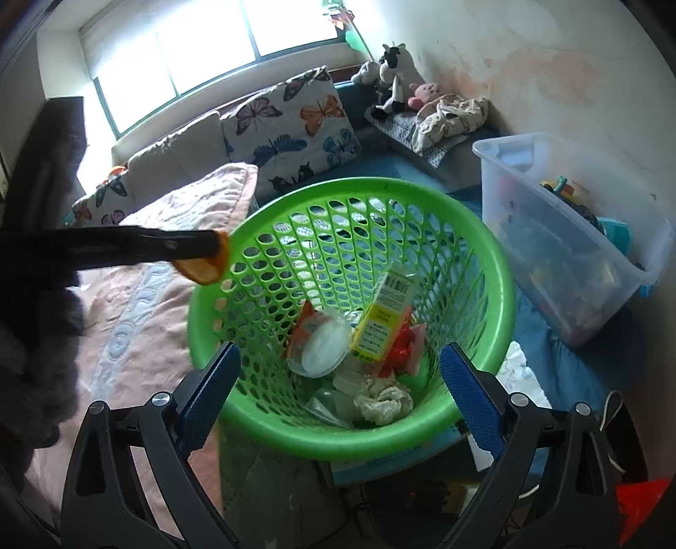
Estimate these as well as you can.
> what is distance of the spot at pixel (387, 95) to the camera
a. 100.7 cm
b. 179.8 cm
a
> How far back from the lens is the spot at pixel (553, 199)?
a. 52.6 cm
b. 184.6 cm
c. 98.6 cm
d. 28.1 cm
d
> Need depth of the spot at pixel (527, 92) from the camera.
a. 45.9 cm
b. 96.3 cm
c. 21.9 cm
a
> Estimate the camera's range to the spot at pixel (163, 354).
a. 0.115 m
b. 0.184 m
b
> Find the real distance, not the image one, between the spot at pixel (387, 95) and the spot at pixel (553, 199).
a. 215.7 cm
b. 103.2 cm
b
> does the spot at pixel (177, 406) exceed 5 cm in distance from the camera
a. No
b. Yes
b
